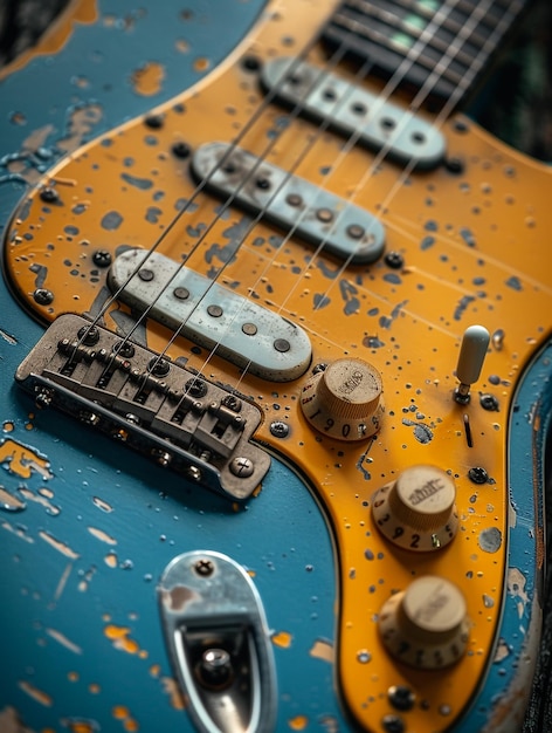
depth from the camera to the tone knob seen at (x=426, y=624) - 43.4 cm
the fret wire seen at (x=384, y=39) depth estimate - 58.9 cm
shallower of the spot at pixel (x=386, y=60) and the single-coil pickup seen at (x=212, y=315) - the single-coil pickup seen at (x=212, y=315)
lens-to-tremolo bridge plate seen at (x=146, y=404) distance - 47.2 cm
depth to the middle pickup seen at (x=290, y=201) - 52.9 cm
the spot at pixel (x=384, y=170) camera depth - 55.3 cm
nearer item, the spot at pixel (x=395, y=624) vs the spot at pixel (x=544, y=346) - the spot at pixel (x=395, y=624)
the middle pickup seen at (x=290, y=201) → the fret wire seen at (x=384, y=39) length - 9.6 cm
